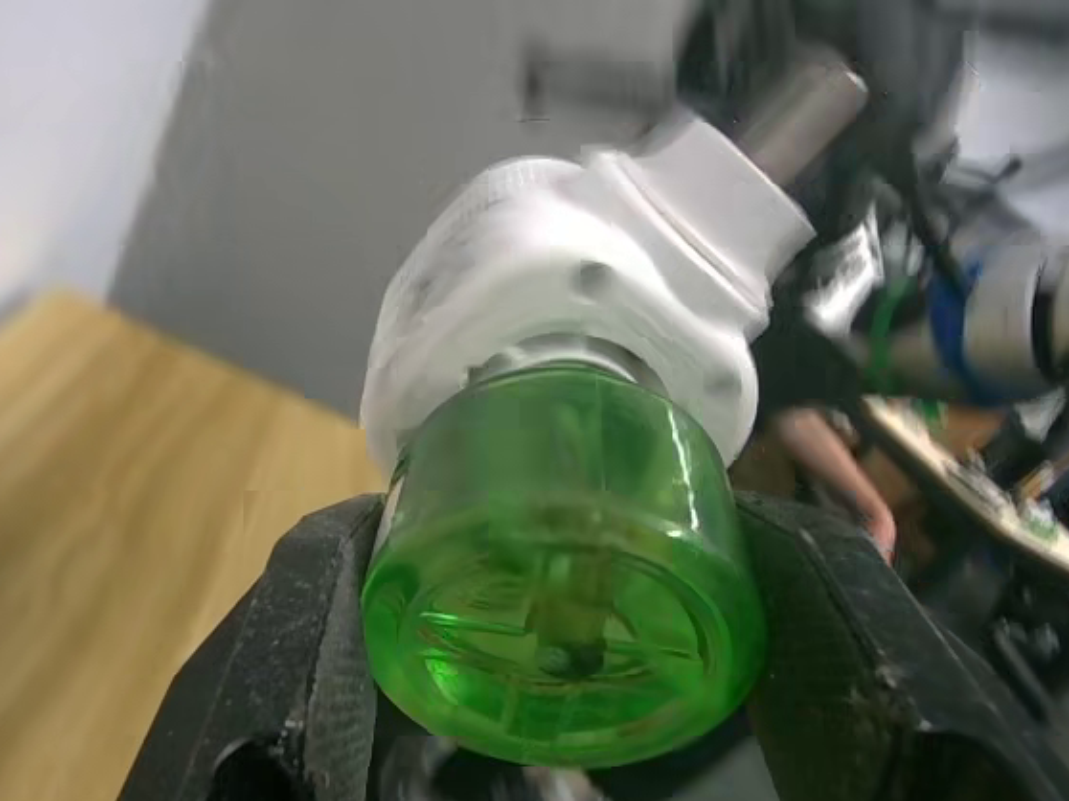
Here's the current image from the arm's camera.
Looking at the picture, what's the actual width of the translucent green plastic bottle? Tell me briefly. About 40 mm.
For this image, determine the depth of the translucent green plastic bottle. Tell me briefly. Estimated at 79 mm.
